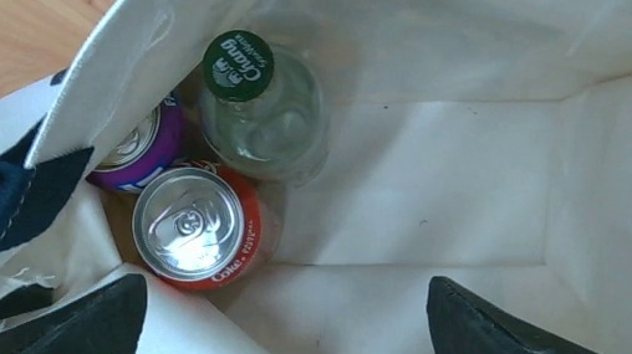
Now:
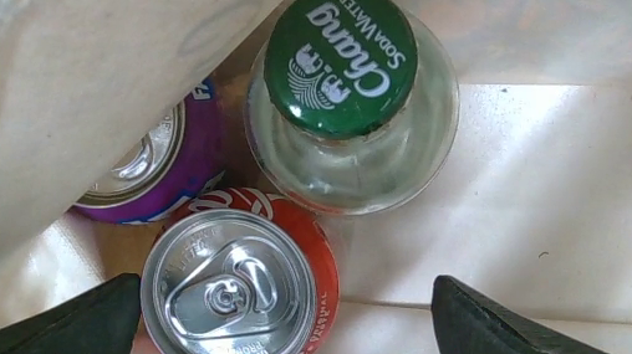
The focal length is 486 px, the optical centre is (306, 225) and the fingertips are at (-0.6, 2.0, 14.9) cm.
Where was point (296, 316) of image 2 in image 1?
[232, 233]
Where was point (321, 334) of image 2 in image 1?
[250, 250]
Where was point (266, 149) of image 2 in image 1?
[212, 131]
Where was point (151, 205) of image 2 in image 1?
[137, 172]
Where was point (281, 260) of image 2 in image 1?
[221, 198]
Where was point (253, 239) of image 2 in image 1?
[204, 186]
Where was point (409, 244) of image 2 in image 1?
[328, 220]
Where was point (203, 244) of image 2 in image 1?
[172, 192]
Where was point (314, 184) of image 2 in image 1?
[239, 148]
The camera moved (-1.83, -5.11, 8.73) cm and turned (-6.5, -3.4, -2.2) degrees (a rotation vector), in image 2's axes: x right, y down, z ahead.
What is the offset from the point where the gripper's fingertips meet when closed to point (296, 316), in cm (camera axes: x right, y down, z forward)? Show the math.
Match in image 1: (232, 233)
Lens distortion: small
With the camera's turn undone = (232, 233) rotated by (6.5, 3.4, 2.2) degrees = (262, 176)
Shift in y = 176 - 316 = -140 px
Pixels from centre = 176 - 225 = -49 px
Depth = (focal length * move down - pixels from centre * move ahead) / shift = (486 * (-5.11) - (-49) * 8.73) / (-140) = (-2483.46 - (-427.77)) / (-140) = -2055.69 / (-140) = 14.7 cm
Right of the camera = (x - centre x) * depth / focal length = (296 - 306) * 14.7 / 486 = -0.3 cm
Down from the camera = (y - centre y) * depth / focal length = (316 - 225) * 14.7 / 486 = 2.8 cm
Offset = (right, down, depth) - fingertips = (-0.3, 2.8, 14.7) - (-0.6, 2.0, 14.9) = (0.3, 0.8, -0.2) cm
Would the fingertips close on that exact spot? yes
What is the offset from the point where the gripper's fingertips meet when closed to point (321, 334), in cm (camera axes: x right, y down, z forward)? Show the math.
Match in image 1: (250, 250)
Lens distortion: small
With the camera's turn undone = (250, 250) rotated by (6.5, 3.4, 2.2) degrees = (279, 193)
Shift in y = 193 - 334 = -141 px
Pixels from centre = 193 - 225 = -32 px
Depth = (focal length * move down - pixels from centre * move ahead) / shift = (486 * (-5.11) - (-32) * 8.73) / (-141) = (-2483.46 - (-279.36)) / (-141) = -2204.1 / (-141) = 15.6 cm
Right of the camera = (x - centre x) * depth / focal length = (321 - 306) * 15.6 / 486 = 0.5 cm
Down from the camera = (y - centre y) * depth / focal length = (334 - 225) * 15.6 / 486 = 3.5 cm
Offset = (right, down, depth) - fingertips = (0.5, 3.5, 15.6) - (-0.6, 2.0, 14.9) = (1.1, 1.5, 0.7) cm
Would the fingertips close on that exact spot? maybe
